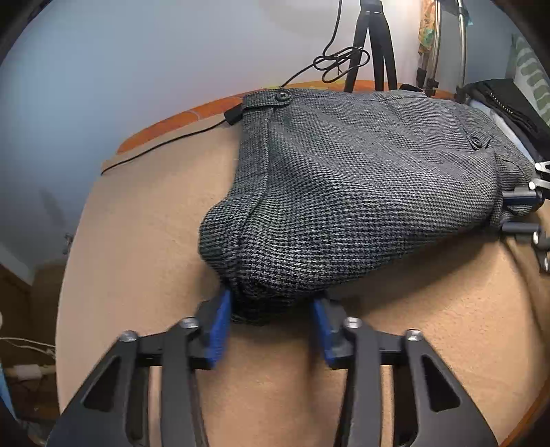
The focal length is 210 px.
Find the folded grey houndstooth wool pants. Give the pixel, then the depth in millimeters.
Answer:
(361, 193), 103 millimeters

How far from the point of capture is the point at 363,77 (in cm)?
32.0

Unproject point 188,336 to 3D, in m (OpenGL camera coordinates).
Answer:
(-0.032, -0.041, -0.069)

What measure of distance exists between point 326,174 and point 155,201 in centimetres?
17.1

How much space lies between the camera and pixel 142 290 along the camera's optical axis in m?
0.14

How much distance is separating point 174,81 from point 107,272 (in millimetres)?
332

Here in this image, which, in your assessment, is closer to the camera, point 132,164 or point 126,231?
point 126,231

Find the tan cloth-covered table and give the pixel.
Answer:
(138, 241)

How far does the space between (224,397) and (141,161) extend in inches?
11.72

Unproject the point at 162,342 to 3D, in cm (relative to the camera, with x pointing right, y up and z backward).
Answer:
(-4.4, -4.6, -6.8)

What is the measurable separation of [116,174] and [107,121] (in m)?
0.17

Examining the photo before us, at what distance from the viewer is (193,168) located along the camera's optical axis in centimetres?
21.3

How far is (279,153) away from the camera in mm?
151

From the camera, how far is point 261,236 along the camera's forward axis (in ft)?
0.35

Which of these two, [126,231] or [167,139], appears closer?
[126,231]

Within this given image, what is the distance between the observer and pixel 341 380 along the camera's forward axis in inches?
3.67

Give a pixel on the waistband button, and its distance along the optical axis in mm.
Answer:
[283,96], 206 mm

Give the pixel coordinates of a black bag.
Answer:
[509,107]

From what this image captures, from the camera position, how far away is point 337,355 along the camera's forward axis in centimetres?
6.4

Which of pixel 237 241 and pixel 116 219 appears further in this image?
pixel 116 219

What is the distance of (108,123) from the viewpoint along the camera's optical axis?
298 millimetres
